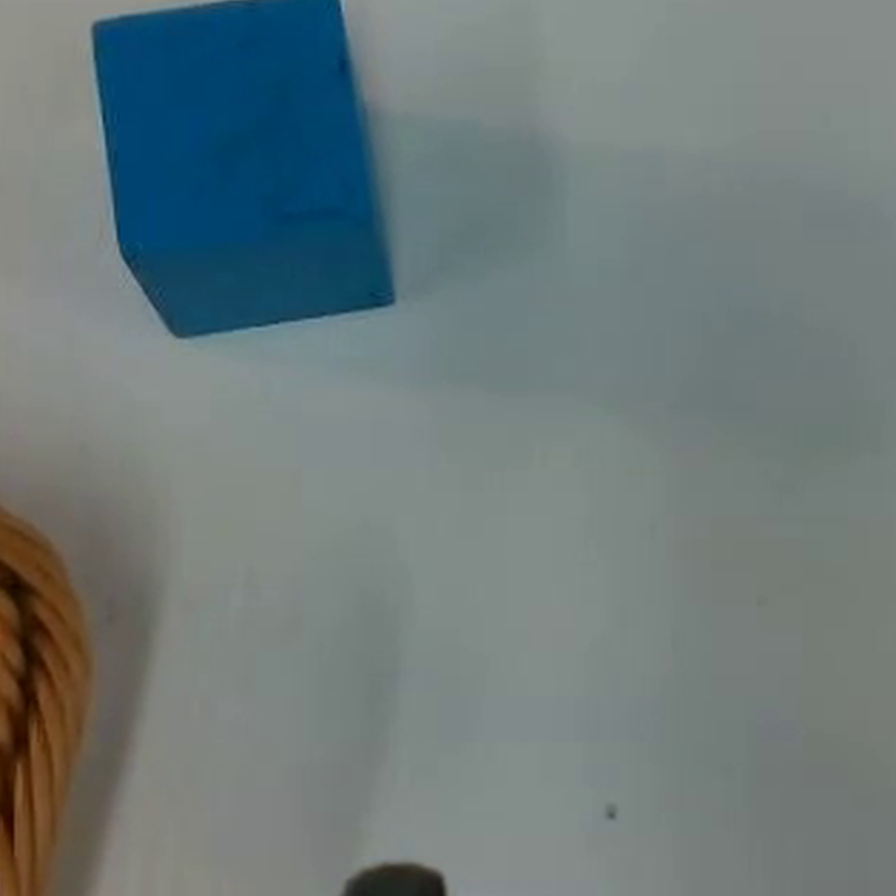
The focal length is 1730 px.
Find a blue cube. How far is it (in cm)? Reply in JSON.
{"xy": [240, 155], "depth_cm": 33.8}
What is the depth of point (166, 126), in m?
0.339
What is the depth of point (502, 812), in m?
0.353
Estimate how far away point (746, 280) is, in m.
0.381
